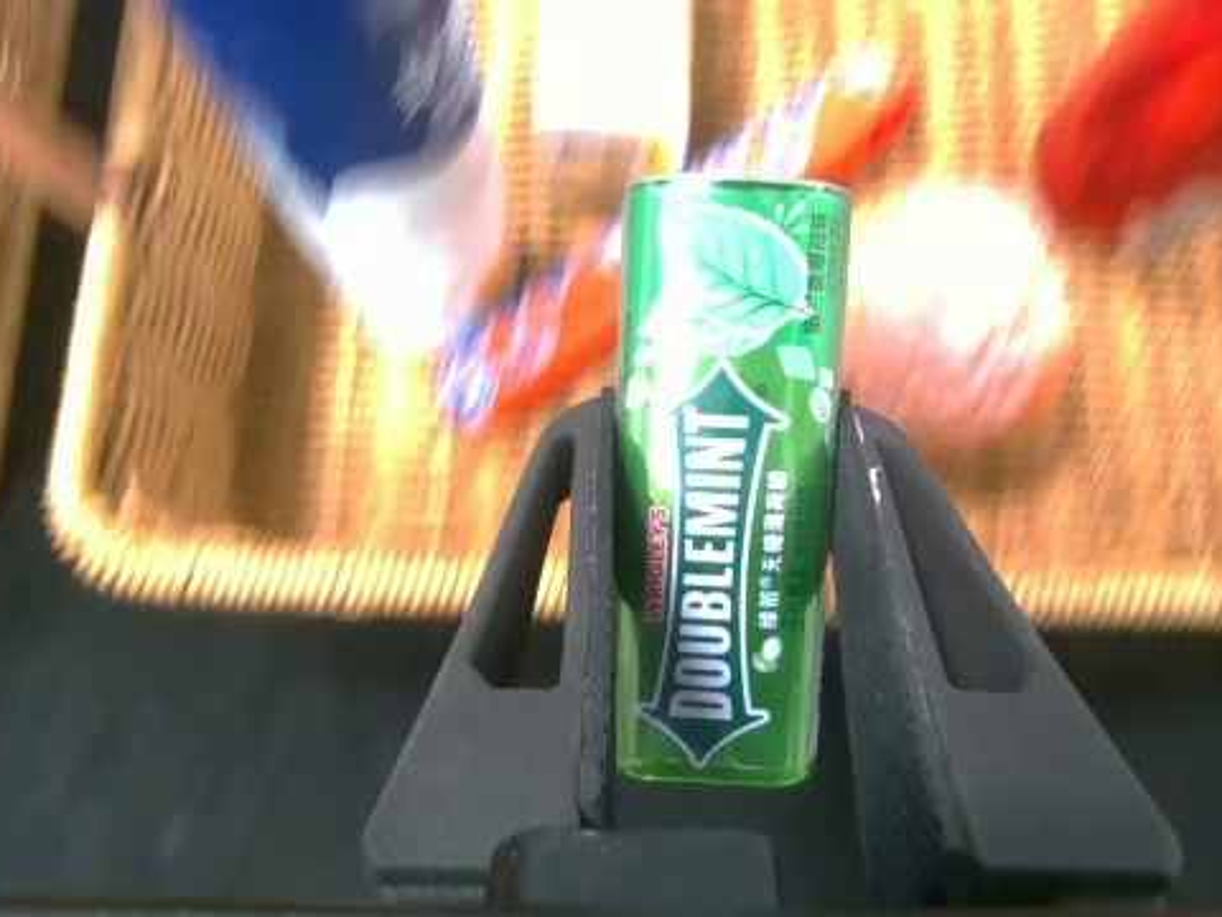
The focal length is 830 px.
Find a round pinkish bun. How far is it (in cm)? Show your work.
Position in the image: (958, 317)
Edges: (958, 184), (958, 449)
Size in the image = 449 - 184 = 265 px
Physical size ≈ 6.7 cm
Depth = focal length * physical size / size in the image = 830 * 6.7 / 265 = 21.0 cm
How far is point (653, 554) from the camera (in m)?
0.11
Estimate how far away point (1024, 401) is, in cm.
20.6
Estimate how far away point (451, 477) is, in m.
0.25
